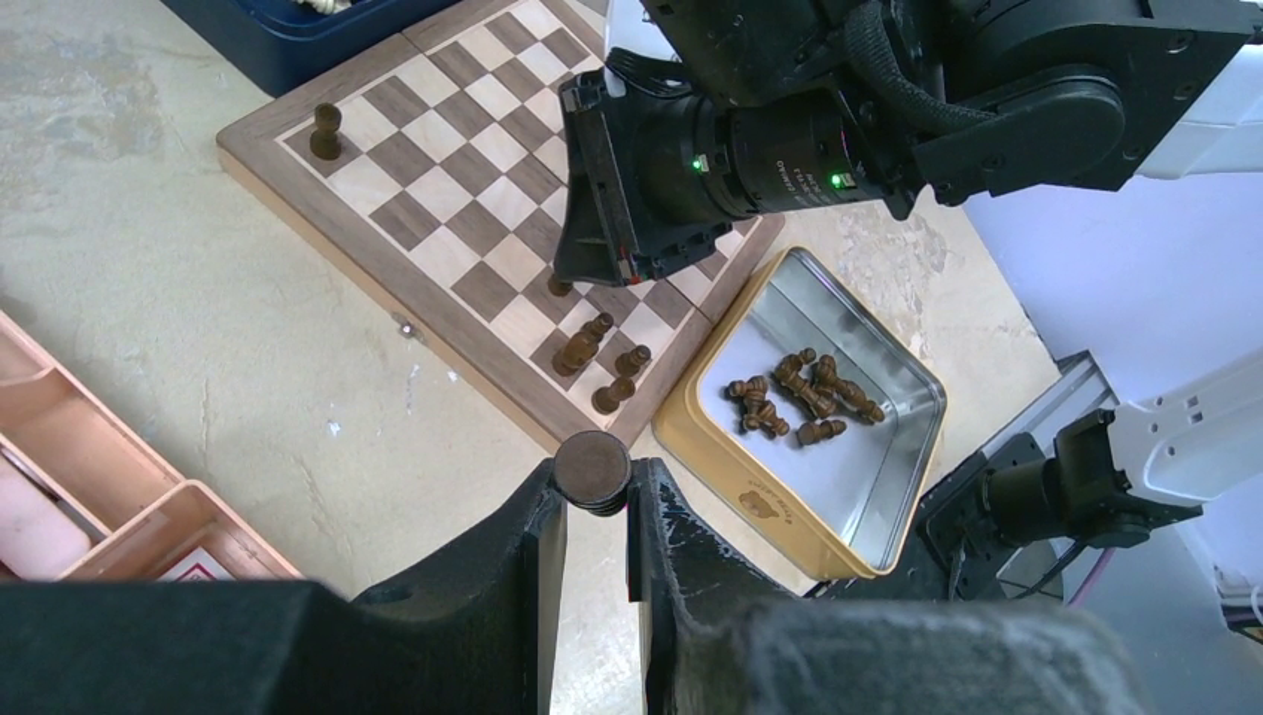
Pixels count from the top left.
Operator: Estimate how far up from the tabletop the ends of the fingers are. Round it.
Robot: 23 centimetres.
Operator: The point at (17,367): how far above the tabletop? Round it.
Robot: 3 centimetres.
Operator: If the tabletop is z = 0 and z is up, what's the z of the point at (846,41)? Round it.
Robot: 27 centimetres.
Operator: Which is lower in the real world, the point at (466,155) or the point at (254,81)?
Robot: The point at (254,81).
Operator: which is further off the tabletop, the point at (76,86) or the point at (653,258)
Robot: The point at (653,258).
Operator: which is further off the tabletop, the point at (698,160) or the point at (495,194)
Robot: The point at (698,160).
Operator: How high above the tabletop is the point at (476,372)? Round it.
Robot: 2 centimetres.
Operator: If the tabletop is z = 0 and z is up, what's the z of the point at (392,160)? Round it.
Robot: 3 centimetres.
